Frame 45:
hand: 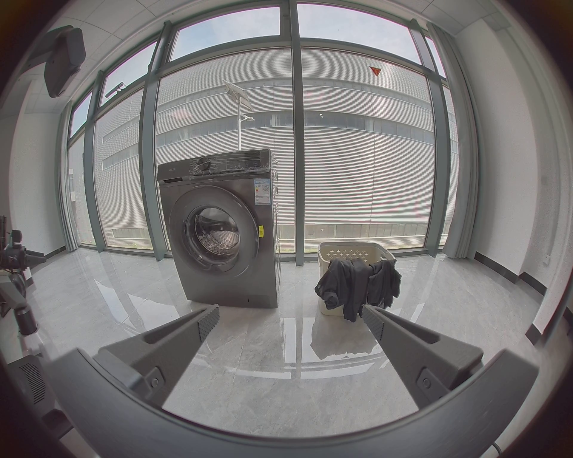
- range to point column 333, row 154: 47 in
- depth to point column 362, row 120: 43 in
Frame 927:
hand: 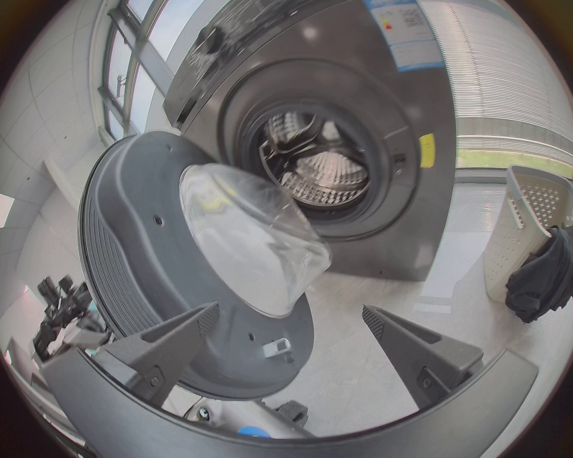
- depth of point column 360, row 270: 21 in
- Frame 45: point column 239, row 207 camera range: 25 in
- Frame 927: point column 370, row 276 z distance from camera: 21 in
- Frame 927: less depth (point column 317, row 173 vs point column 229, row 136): Point column 229, row 136
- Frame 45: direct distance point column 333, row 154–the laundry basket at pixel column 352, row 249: 32 in
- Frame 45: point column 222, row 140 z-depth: 46 in
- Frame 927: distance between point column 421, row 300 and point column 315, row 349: 16 in
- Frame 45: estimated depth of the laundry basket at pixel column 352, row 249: 35 in
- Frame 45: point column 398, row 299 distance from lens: 32 in
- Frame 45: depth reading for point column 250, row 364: 20 in
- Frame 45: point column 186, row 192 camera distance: 25 in
